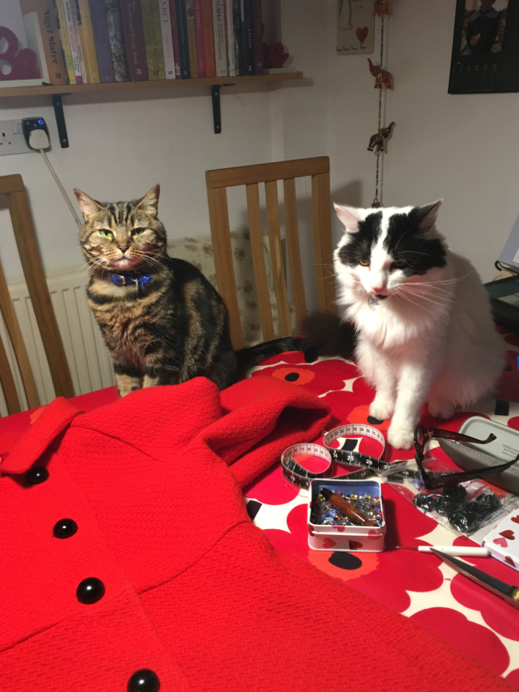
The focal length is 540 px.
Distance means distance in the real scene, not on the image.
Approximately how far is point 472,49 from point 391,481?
135 cm

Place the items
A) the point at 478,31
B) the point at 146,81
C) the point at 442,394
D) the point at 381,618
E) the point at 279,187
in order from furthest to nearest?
the point at 279,187 → the point at 146,81 → the point at 478,31 → the point at 442,394 → the point at 381,618

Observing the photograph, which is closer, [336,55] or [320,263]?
[320,263]

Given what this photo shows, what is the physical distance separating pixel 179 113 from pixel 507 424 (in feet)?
5.39

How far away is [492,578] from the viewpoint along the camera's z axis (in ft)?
2.24

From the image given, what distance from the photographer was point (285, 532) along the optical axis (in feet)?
2.60

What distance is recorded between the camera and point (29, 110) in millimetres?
1769

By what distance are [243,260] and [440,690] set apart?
1938 millimetres

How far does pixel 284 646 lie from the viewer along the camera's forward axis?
58 centimetres

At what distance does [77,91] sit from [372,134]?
1.07m

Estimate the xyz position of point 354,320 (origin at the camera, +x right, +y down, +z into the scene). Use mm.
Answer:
(190, -51, 1067)

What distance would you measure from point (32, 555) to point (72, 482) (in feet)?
0.44

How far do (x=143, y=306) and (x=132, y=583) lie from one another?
700 mm

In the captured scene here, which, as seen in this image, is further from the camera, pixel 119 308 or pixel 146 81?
pixel 146 81

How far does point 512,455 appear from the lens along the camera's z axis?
89 cm

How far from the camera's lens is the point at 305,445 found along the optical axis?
96 centimetres

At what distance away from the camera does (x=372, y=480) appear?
2.76ft

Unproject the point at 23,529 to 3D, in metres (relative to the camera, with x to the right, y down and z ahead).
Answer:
(-0.33, 0.25, 0.74)

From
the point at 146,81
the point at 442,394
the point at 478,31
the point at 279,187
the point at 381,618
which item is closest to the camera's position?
the point at 381,618

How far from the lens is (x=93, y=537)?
73 cm

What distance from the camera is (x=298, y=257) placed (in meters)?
1.72

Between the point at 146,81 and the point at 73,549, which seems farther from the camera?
the point at 146,81

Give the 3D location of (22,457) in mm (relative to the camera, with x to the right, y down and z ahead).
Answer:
(-368, 173, 837)
